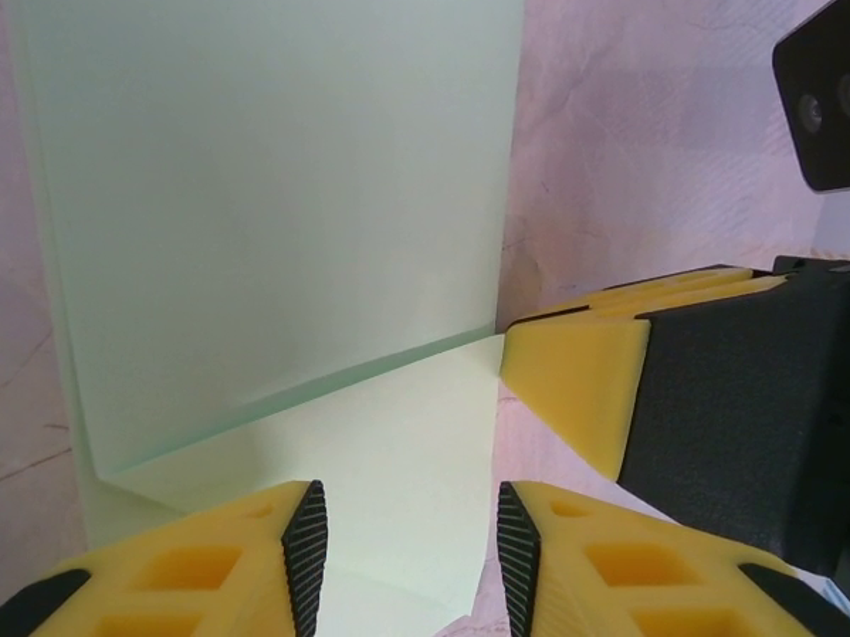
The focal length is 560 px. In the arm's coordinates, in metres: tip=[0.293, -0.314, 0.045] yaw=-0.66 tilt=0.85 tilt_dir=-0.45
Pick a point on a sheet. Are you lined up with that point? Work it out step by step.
Sheet: pixel (285, 169)
Going straight down, the gripper lands at: (312, 452)
Offset right in the image ≈ -0.002 m
Offset up in the image ≈ 0.054 m
Image right, in the arm's axes = (cos(yaw), sin(yaw)) = (cos(-0.66), sin(-0.66)) = (0.790, -0.613)
Image up, in the arm's axes = (-sin(yaw), cos(yaw)) = (0.613, 0.790)
Move = offset right × image right + offset up × image up = -0.002 × (0.790, -0.613) + 0.054 × (0.613, 0.790) = (0.032, 0.044) m
Target = tip + move = (0.293, -0.314) + (0.032, 0.044) = (0.325, -0.270) m
Distance to move = √(0.032² + 0.044²) = 0.054 m
Lined up (within 0.02 m)? 0.054 ≥ 0.02, so no
